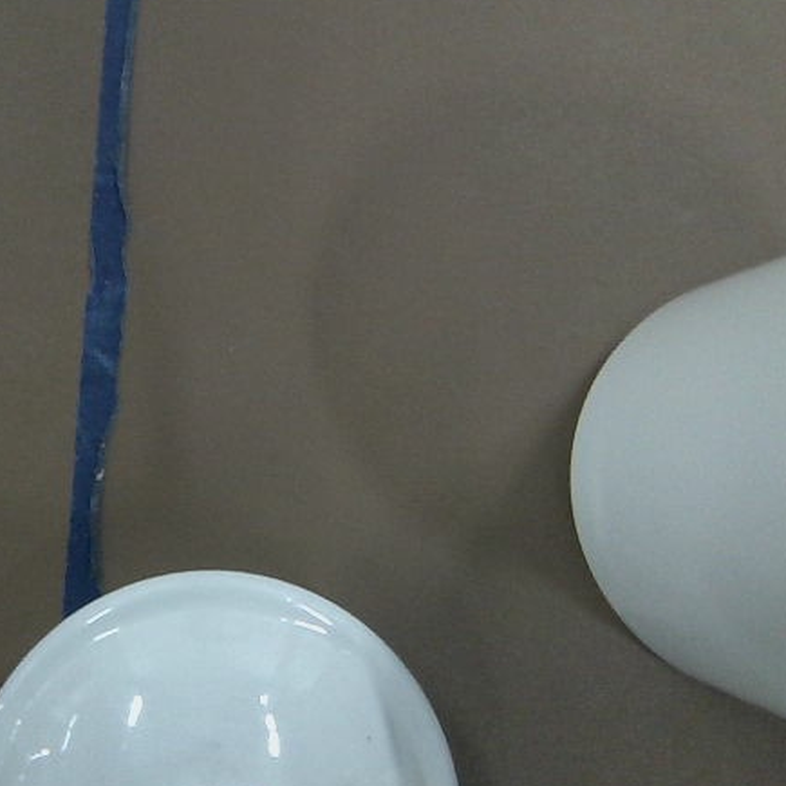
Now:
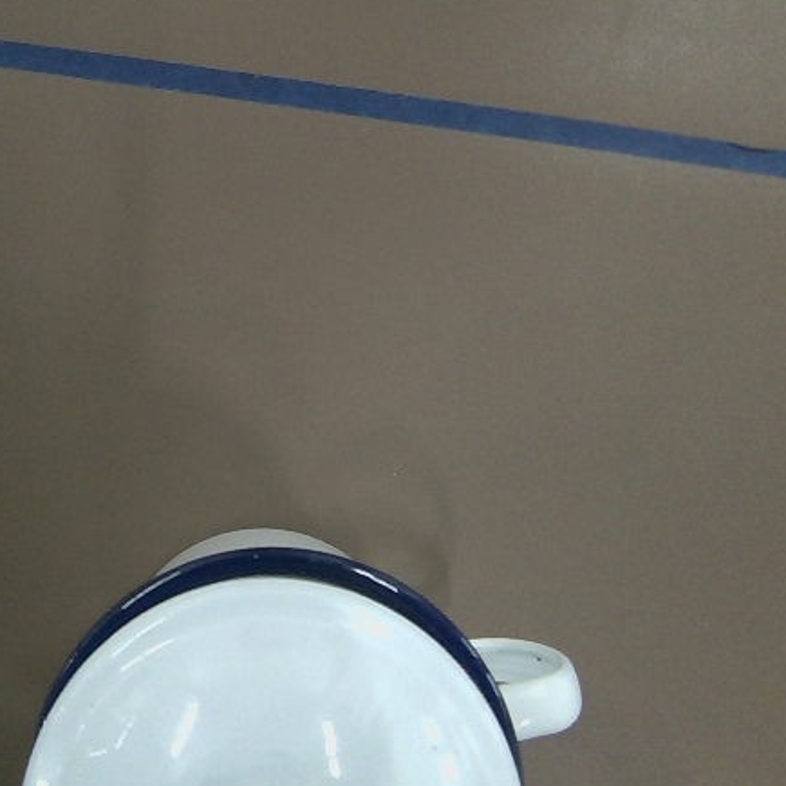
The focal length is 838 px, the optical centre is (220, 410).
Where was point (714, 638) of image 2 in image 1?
out of view
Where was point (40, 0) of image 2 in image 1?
out of view
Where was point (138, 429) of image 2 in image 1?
[552, 157]
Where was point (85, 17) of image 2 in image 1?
out of view
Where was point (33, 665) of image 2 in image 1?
[442, 505]
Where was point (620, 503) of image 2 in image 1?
out of view
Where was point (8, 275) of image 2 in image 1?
out of view
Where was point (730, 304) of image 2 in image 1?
out of view
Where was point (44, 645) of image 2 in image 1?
[455, 475]
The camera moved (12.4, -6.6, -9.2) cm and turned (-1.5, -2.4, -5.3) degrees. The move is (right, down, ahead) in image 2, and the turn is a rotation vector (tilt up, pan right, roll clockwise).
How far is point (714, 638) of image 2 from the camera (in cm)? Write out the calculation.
Same point in image 1: out of view, so can't triangulate
Depth ≈ 28.4 cm
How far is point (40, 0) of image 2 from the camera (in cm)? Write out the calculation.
Same point in image 1: out of view, so can't triangulate
Depth ≈ 29.7 cm
